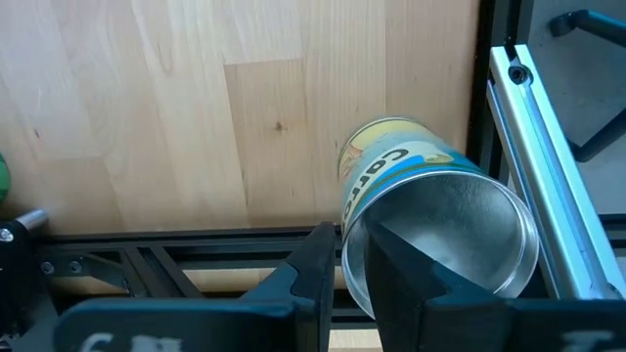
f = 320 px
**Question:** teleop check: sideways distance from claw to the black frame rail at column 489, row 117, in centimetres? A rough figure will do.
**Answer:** right: 9 centimeters

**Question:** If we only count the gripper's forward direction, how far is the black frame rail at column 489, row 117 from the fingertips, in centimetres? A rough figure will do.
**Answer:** 8 centimeters

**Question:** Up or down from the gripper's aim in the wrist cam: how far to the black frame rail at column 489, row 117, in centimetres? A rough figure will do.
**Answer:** up: 3 centimeters

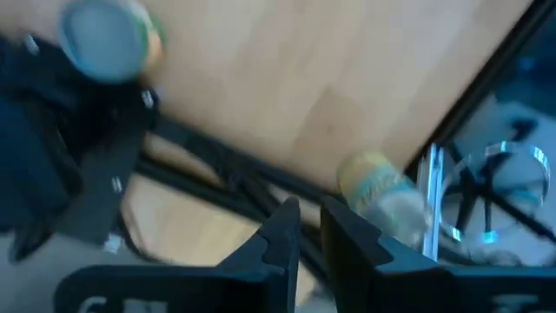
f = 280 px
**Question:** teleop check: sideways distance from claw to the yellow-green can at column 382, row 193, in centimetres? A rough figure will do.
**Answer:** right: 8 centimeters

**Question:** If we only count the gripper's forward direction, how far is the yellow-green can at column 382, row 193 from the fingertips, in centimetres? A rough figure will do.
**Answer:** 13 centimeters

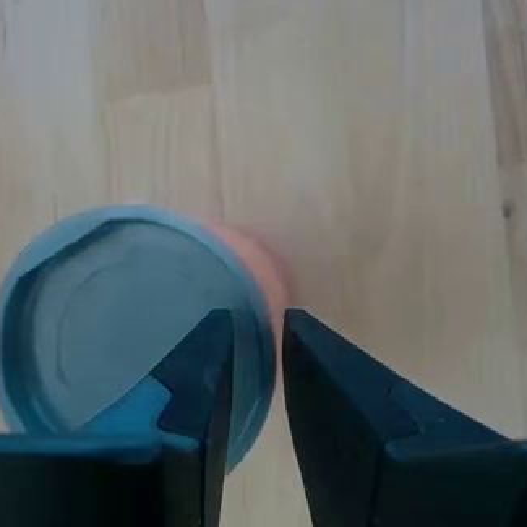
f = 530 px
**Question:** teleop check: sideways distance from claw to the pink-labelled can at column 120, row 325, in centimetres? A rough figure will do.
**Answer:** left: 3 centimeters

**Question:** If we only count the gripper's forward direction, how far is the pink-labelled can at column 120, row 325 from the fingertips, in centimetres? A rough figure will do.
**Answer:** 1 centimeter

